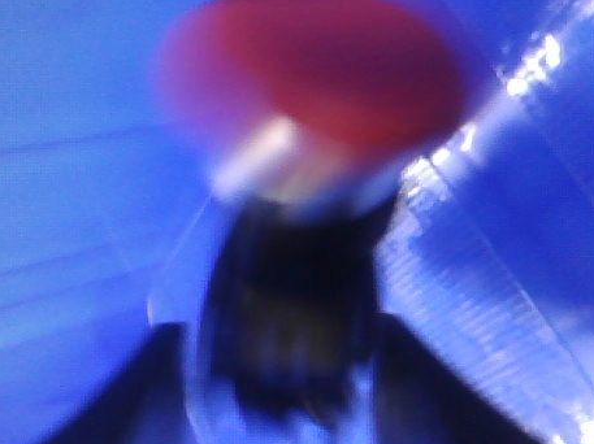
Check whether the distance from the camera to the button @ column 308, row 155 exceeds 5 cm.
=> Yes
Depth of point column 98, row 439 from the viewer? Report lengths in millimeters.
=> 77 mm
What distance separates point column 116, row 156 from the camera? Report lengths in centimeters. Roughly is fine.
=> 17 cm
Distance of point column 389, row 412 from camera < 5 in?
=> Yes
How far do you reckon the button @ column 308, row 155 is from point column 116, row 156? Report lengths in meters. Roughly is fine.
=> 0.08 m
